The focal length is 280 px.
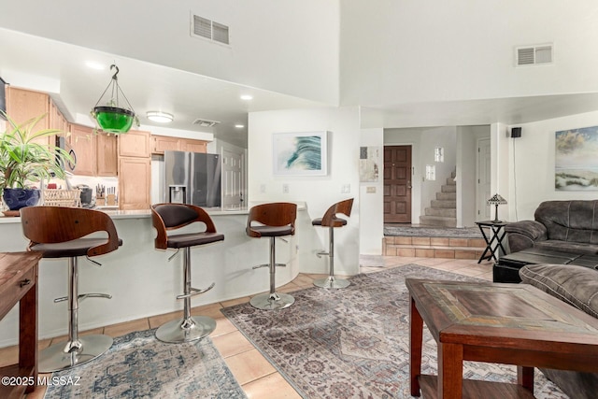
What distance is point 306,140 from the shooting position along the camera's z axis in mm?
3879

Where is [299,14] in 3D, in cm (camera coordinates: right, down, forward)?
(1, -221, 335)

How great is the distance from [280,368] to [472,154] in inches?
267

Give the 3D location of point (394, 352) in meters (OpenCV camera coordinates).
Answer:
(0.66, 1.06, 1.94)

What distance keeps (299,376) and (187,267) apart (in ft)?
3.84

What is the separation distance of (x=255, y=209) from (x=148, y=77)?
66.2 inches

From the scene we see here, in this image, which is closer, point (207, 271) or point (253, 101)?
point (207, 271)

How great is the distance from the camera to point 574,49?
11.0ft

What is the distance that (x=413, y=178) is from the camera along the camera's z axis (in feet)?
23.7

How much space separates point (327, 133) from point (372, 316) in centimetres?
238

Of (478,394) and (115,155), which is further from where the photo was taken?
(115,155)

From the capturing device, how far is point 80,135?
14.4ft

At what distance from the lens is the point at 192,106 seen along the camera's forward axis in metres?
3.75

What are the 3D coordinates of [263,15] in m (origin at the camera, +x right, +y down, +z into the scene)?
(-0.38, -2.01, 3.06)

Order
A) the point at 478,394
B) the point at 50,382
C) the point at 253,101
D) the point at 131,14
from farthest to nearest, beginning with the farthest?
1. the point at 253,101
2. the point at 131,14
3. the point at 50,382
4. the point at 478,394

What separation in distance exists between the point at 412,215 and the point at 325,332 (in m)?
5.74

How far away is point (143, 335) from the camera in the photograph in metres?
2.17

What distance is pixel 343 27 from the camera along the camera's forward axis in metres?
3.82

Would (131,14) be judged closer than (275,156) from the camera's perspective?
Yes

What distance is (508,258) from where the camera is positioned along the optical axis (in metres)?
2.83

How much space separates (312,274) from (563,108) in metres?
4.23

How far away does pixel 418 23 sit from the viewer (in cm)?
365

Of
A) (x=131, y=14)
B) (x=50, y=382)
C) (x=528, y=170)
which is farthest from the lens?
(x=528, y=170)
